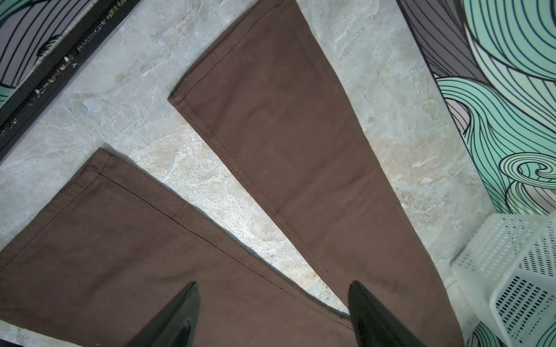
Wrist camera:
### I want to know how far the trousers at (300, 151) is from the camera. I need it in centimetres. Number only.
31.9

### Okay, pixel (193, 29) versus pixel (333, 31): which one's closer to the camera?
pixel (193, 29)

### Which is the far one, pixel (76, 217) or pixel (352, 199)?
pixel (352, 199)

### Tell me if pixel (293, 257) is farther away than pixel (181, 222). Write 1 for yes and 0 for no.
1

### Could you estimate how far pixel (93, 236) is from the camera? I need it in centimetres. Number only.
24.7

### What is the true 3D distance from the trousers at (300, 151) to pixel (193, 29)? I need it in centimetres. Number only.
21.0

